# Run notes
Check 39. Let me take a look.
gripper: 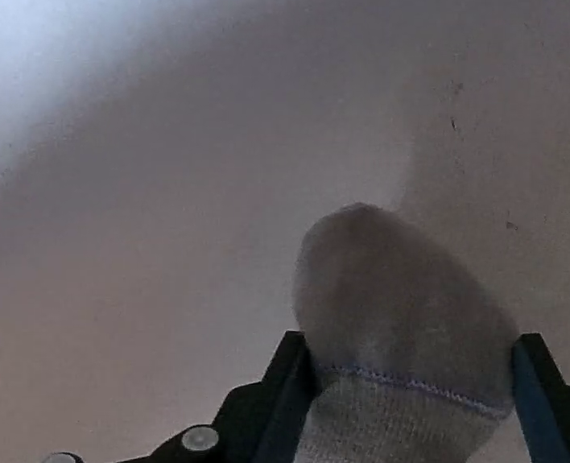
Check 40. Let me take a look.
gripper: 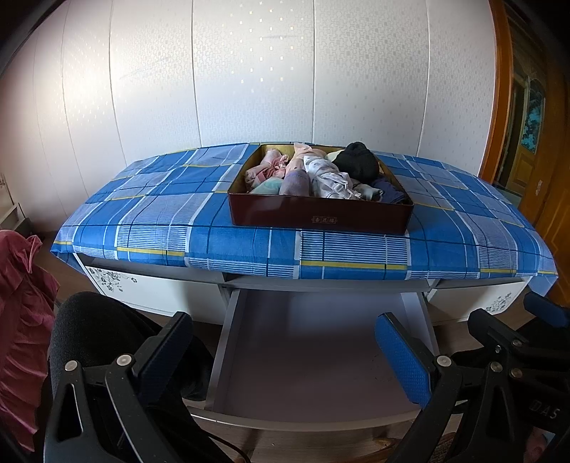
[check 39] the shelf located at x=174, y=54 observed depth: 192 millimetres
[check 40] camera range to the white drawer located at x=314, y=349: 423 millimetres
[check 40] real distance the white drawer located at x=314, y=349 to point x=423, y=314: 255 millimetres
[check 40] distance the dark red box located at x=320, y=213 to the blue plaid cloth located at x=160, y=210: 290 millimetres
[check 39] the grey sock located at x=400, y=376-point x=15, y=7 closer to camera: the grey sock located at x=400, y=376
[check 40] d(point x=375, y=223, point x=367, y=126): 507 millimetres
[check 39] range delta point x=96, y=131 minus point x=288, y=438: 95 millimetres
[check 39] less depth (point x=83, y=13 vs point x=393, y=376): point x=393, y=376
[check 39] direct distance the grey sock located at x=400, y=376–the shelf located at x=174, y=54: 152 millimetres
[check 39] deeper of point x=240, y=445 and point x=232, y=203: point x=232, y=203
